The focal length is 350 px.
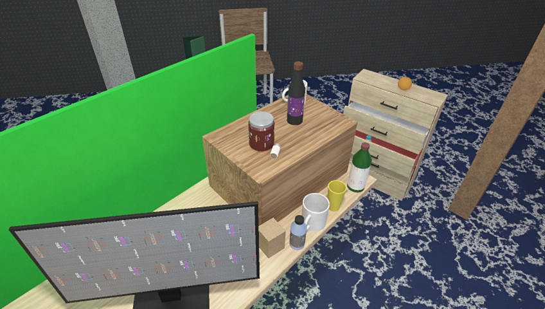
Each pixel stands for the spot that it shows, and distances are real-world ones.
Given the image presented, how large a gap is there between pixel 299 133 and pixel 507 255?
5.957 feet

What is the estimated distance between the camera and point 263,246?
3.797 ft

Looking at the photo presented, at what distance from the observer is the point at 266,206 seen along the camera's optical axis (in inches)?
45.83

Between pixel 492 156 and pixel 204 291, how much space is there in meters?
1.860

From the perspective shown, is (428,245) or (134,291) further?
(428,245)

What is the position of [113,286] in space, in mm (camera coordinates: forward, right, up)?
(929, -419, -348)

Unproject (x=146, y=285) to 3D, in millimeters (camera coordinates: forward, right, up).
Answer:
(948, -339, -351)

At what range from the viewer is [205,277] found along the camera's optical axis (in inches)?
37.92

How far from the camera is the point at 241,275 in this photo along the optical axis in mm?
986

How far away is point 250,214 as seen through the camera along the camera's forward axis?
2.683 ft

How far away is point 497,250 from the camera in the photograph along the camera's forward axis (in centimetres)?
224.1

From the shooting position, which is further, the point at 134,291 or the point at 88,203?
the point at 88,203

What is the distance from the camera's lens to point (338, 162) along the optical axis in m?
1.372

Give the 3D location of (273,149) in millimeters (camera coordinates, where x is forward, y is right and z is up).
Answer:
(1154, 3, 16)

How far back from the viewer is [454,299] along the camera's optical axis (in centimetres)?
199.1

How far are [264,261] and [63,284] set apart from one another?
1.864 ft

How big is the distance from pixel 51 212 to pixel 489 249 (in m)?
2.411

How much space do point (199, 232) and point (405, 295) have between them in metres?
1.619

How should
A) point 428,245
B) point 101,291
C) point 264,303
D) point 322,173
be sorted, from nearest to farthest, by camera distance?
point 101,291
point 322,173
point 264,303
point 428,245

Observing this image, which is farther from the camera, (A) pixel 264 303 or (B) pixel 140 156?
(A) pixel 264 303

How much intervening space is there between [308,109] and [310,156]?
0.257 meters

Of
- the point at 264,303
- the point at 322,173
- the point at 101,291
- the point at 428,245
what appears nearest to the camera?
the point at 101,291

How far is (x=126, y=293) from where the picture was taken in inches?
37.84
